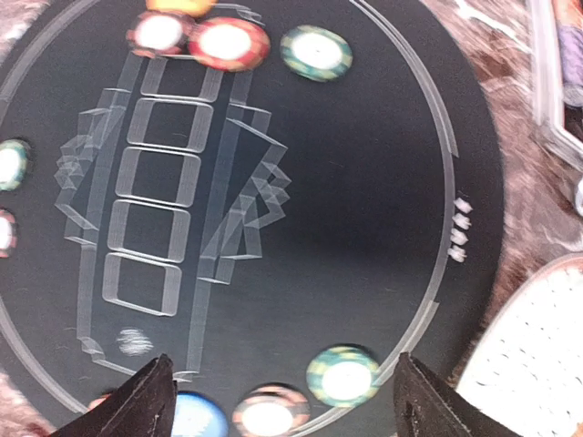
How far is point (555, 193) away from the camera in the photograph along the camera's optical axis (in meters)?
0.19

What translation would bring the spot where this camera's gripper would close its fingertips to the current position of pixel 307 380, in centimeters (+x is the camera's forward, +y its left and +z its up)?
(8.9, -1.5, -5.2)

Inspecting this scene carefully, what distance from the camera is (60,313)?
186mm

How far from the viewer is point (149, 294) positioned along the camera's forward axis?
0.612ft

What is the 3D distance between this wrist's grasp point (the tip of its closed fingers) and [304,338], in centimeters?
9.5

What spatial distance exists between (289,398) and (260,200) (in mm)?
129

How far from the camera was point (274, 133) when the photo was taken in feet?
0.63

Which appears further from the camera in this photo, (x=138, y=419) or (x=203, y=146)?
(x=203, y=146)

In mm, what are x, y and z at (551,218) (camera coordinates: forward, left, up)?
(189, -219, 1)

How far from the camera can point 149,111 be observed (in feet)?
0.63

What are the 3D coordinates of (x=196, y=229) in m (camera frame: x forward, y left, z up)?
(0.189, 0.054, -0.007)

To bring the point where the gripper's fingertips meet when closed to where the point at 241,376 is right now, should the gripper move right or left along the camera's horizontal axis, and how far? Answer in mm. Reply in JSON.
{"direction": "left", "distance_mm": 27}

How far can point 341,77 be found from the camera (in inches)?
7.60

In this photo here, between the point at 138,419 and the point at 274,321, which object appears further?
the point at 274,321

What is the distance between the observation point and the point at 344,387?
17.8 cm

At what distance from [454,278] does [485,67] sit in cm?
16.9

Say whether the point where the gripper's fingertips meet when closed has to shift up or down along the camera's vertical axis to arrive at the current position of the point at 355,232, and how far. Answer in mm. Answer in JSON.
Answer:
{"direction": "up", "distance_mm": 44}

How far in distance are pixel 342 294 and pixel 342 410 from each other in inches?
3.27

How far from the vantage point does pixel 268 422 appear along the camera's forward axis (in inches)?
6.95

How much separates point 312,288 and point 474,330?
0.12 meters

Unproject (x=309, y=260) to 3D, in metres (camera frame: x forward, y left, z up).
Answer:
(0.187, -0.016, -0.025)

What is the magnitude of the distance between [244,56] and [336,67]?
0.06 meters

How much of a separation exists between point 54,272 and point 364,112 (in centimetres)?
25.0

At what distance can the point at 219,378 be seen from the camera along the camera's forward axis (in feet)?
0.60

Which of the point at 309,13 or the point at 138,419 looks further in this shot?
the point at 309,13
